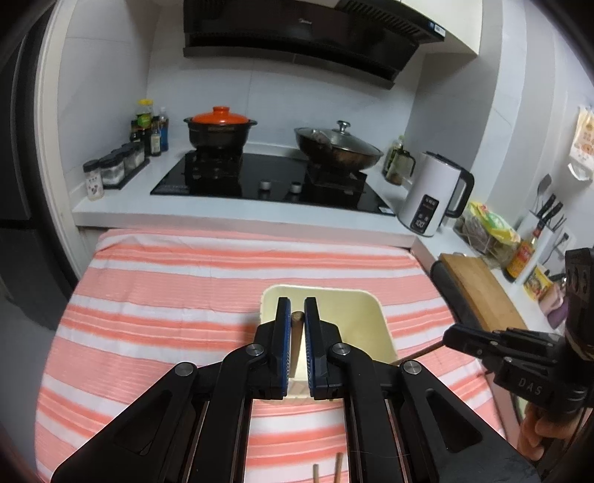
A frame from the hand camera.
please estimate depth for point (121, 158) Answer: That's 0.530 m.
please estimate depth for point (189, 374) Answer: That's 0.062 m.
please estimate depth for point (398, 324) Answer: That's 0.423 m.
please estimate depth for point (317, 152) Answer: That's 0.674 m.
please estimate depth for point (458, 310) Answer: That's 0.430 m.
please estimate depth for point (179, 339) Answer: That's 0.315 m.
